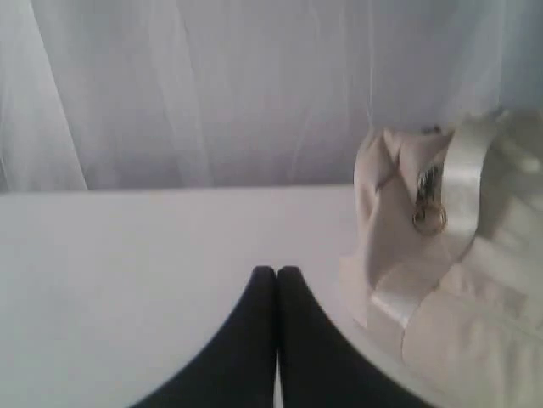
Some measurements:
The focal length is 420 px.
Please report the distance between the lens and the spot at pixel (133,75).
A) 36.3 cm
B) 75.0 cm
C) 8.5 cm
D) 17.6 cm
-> B
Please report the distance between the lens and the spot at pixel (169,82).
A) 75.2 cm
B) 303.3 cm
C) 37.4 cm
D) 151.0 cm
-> A
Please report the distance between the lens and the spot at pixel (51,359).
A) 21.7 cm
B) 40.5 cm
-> B
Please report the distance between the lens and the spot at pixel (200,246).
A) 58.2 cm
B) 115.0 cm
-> A
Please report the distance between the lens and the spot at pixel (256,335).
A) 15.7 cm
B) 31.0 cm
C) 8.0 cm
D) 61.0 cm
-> C
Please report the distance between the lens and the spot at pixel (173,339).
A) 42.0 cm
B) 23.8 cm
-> A
